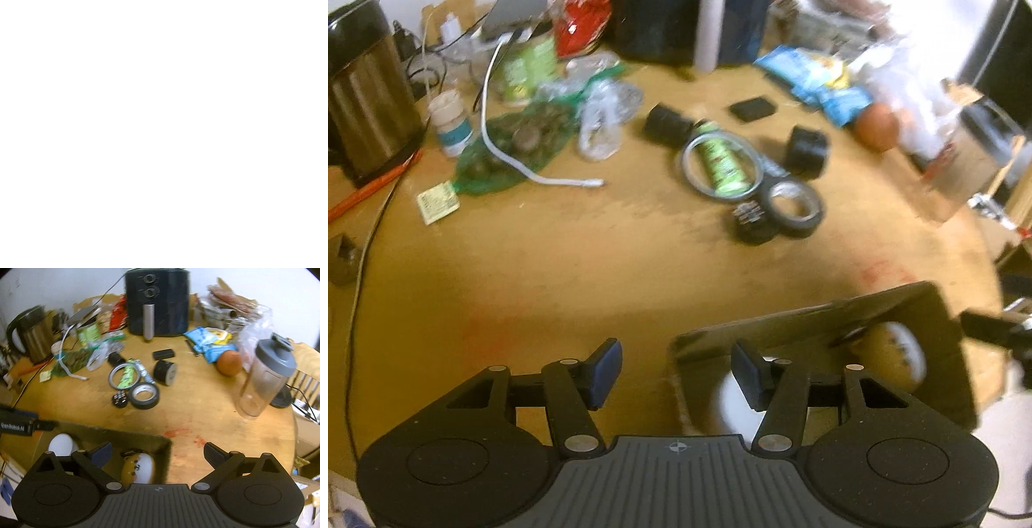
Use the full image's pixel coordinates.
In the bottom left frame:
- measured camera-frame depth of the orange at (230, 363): 36.9 cm
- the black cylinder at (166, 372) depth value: 33.8 cm
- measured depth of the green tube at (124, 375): 38.8 cm
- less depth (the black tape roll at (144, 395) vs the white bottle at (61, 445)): The white bottle
